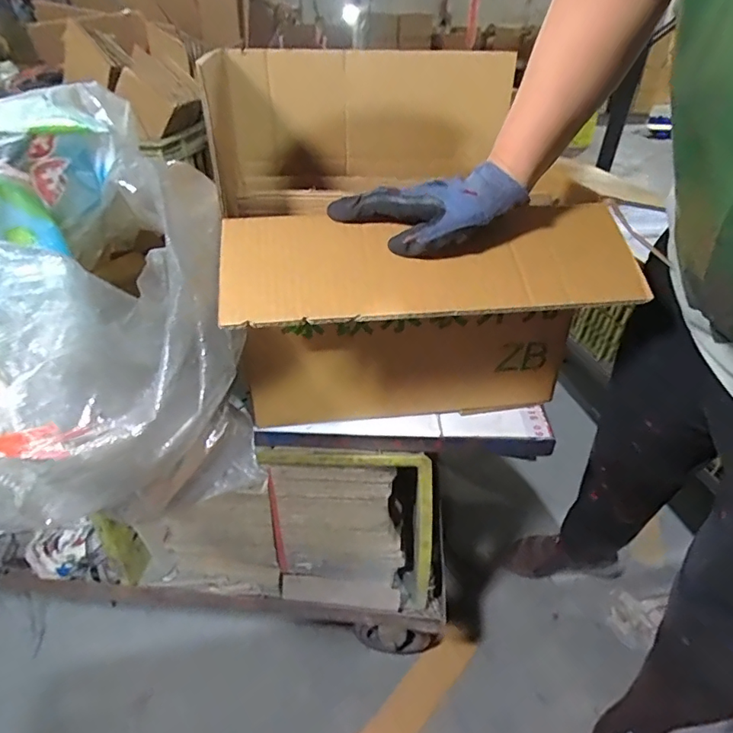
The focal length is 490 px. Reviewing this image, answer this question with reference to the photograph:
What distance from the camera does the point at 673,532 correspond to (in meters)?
1.145

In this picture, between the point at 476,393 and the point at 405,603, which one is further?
the point at 405,603

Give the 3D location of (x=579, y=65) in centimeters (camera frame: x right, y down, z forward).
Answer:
(17.2, -24.4, 39.9)

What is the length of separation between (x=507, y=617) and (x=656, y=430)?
60.9cm

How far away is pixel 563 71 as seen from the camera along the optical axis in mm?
401

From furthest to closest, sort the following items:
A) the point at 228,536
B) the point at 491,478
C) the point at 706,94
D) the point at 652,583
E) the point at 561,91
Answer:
the point at 491,478 → the point at 652,583 → the point at 228,536 → the point at 561,91 → the point at 706,94

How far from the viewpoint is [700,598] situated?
1.772 ft

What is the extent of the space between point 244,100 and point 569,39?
1.398 feet

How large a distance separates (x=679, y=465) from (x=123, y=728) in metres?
0.997

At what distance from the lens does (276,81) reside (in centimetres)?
66.3

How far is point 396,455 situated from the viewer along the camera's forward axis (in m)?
0.647

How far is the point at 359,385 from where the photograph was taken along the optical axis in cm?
61.1

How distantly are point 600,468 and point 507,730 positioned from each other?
489 millimetres

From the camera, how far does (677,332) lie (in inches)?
20.05

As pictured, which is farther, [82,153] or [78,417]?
[82,153]

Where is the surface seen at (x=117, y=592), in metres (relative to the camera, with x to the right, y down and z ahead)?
(-0.435, 0.395, 0.862)

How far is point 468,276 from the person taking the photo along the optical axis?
0.461m

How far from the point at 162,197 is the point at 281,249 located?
4.53 inches

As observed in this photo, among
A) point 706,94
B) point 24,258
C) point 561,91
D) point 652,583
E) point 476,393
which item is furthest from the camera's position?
point 652,583

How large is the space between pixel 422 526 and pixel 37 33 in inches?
34.18

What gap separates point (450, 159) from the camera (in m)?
0.766

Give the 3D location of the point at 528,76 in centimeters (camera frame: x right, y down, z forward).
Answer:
(14.2, -25.5, 43.3)

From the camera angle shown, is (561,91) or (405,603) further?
(405,603)
